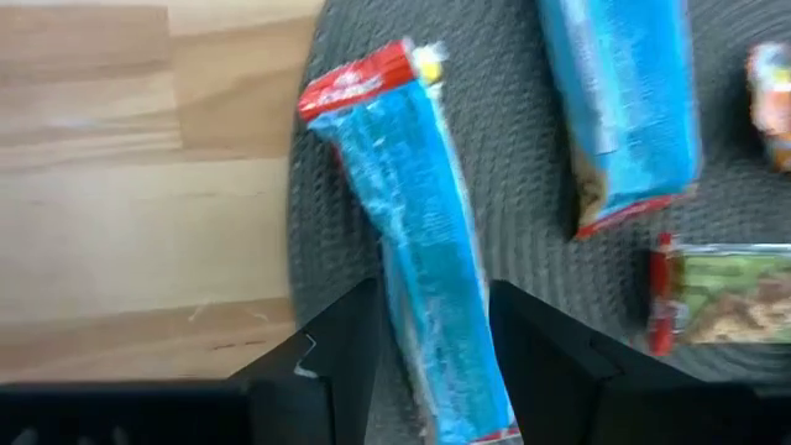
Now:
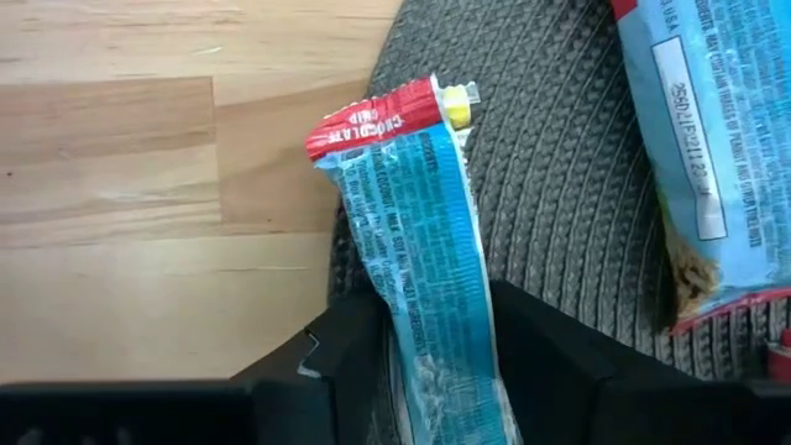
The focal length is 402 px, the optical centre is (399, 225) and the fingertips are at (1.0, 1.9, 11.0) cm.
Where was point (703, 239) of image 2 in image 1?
[597, 154]
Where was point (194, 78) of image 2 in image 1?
[147, 8]
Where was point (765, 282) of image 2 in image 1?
[643, 189]
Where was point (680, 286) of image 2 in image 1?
[582, 197]
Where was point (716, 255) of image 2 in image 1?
[606, 167]
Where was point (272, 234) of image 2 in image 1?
[232, 160]
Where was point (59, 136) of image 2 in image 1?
[5, 61]
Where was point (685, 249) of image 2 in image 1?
[584, 164]
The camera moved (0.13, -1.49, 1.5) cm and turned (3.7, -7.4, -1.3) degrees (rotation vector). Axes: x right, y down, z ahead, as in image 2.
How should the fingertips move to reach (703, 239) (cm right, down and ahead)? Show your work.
Same point in image 1: (597, 154)
Lens distortion: small
With the camera's turn undone = (597, 154) rotated by (-3.7, 7.4, 1.3) degrees = (665, 182)
Disparity in y = 182 − 239 = -57 px
Pixels from centre = 182 − 225 = -43 px
Depth = (focal length × move down − pixels from centre × move ahead) ÷ disparity = (402 × (-1.49) − (-43) × 1.5) ÷ (-57) = (-598.98 − (-64.5)) ÷ (-57) = -534.48 ÷ (-57) = 9.4 cm
Right of the camera = (x − centre x) × depth ÷ focal length = (703 − 399) × 9.4 ÷ 402 = 7.1 cm
Down from the camera = (y − centre y) × depth ÷ focal length = (239 − 225) × 9.4 ÷ 402 = 0.3 cm
Offset = (right, down, depth) − fingertips = (7.1, 0.3, 9.4) − (1.0, 1.9, 11.0) = (6.1, -1.6, -1.6) cm
Between the fingers? no
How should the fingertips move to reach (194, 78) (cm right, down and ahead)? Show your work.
Same point in image 1: (147, 8)
Lens distortion: small
With the camera's turn undone = (147, 8) rotated by (-3.7, 7.4, 1.3) degrees = (225, 49)
Disparity in x = 225 − 194 = 31 px
Pixels from centre = 225 − 399 = -174 px
Depth = (focal length × move right − pixels from centre × move ahead) ÷ disparity = (402 × 0.13 − (-174) × 1.5) ÷ 31 = (52.26 − (-261)) ÷ 31 = 313.26 ÷ 31 = 10.1 cm
Right of the camera = (x − centre x) × depth ÷ focal length = (194 − 399) × 10.1 ÷ 402 = -5.2 cm
Down from the camera = (y − centre y) × depth ÷ focal length = (78 − 225) × 10.1 ÷ 402 = -3.7 cm
Offset = (right, down, depth) − fingertips = (-5.2, -3.7, 10.1) − (1.0, 1.9, 11.0) = (-6.2, -5.6, -0.9) cm
Between the fingers? no
